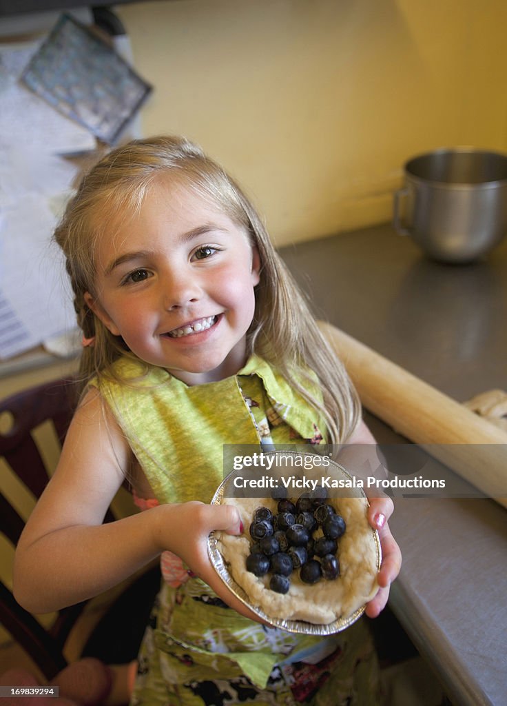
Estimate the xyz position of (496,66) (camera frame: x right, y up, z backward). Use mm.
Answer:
(630, 743, -1448)

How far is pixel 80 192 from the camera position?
688mm

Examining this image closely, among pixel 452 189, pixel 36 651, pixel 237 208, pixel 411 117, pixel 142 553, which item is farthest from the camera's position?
pixel 411 117

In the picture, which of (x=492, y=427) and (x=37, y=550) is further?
(x=492, y=427)

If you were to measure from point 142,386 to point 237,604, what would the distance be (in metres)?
0.30

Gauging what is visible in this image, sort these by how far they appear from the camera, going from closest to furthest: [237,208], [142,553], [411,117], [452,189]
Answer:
[142,553], [237,208], [452,189], [411,117]

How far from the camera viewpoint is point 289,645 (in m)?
0.77

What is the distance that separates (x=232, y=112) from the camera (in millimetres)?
1268

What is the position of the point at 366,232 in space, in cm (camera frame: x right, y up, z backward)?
(31, 33, -154)

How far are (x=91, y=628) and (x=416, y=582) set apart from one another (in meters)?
1.03

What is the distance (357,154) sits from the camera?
145 cm

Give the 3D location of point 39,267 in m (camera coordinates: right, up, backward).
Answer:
(-0.46, 0.18, -1.20)

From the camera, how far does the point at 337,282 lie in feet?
4.38

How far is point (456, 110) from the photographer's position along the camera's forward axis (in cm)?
149

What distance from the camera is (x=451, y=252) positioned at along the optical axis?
1.28 metres

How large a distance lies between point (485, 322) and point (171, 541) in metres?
0.84

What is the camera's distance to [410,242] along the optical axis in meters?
1.47

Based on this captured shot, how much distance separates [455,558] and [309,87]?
1084 mm

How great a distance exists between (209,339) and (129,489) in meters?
0.32

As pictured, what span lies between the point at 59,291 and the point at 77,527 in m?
0.72

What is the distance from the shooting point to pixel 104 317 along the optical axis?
0.70 meters

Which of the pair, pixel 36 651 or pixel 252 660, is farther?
pixel 36 651

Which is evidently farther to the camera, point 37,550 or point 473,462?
point 473,462
